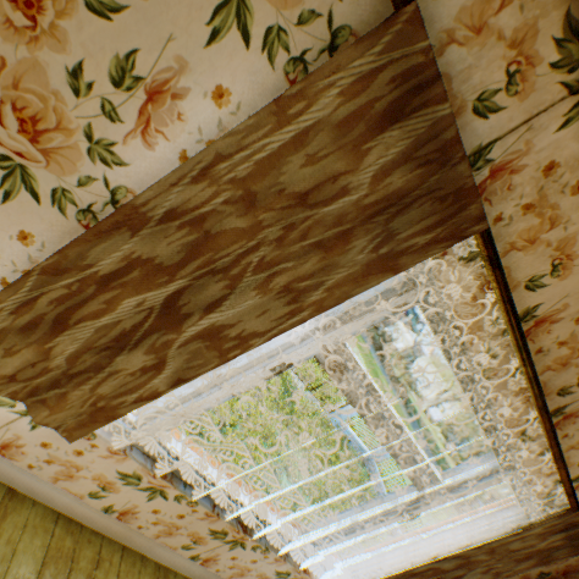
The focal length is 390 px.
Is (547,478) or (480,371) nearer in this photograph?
(480,371)

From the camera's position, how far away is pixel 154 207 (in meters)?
1.16

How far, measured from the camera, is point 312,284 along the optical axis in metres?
1.40

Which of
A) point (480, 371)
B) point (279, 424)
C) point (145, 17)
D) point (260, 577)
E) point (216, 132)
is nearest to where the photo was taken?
point (145, 17)

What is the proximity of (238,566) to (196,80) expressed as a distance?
121 inches

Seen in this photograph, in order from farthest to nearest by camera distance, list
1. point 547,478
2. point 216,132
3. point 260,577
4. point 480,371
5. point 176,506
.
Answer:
1. point 260,577
2. point 547,478
3. point 176,506
4. point 480,371
5. point 216,132

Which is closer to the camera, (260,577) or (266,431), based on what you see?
(260,577)

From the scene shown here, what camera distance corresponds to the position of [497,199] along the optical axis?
145cm

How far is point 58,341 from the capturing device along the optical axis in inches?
53.9

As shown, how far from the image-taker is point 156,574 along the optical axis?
2535 millimetres

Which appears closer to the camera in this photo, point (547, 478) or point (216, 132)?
point (216, 132)

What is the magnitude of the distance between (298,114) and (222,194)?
1.04 feet

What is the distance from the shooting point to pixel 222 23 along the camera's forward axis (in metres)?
1.02

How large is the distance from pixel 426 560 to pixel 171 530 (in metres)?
2.12

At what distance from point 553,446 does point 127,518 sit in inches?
95.2

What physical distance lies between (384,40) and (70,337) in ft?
4.48

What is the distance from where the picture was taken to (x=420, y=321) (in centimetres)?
6616

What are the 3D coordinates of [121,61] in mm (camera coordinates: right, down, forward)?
(-464, -628, 1026)

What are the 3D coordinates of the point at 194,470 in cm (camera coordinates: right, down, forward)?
(-56, 105, 226)

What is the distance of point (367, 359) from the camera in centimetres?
6853

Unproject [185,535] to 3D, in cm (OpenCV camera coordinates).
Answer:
(-67, 156, 247)

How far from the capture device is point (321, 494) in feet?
55.9

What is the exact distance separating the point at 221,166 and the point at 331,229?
1.34 feet
